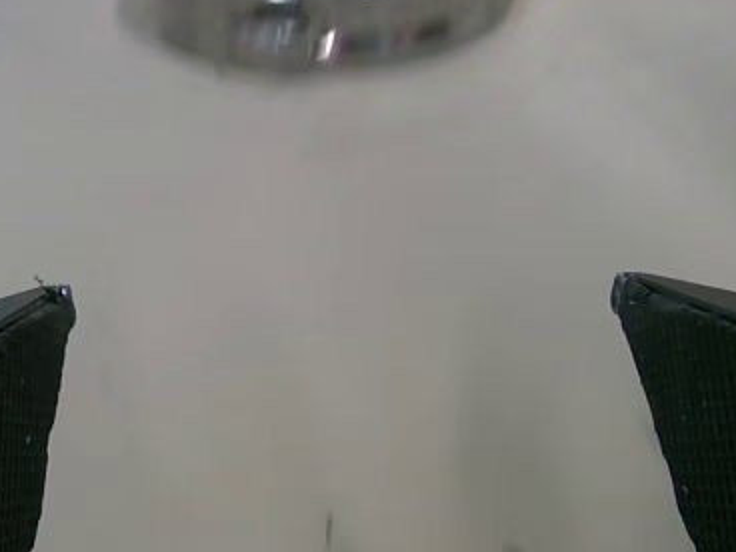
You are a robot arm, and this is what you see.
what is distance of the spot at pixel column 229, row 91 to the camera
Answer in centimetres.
About 38.5 centimetres
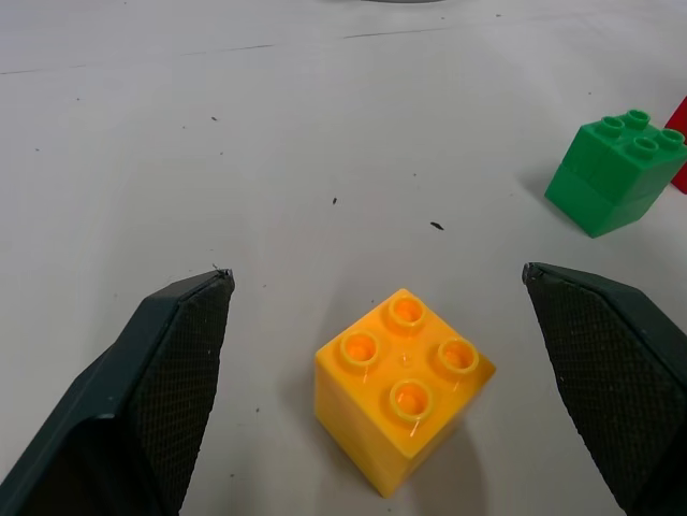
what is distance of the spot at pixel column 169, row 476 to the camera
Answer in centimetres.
About 6.5 centimetres
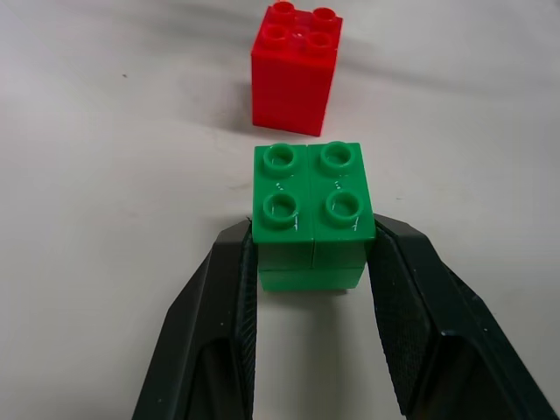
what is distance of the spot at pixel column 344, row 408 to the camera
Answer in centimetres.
About 9.1 centimetres
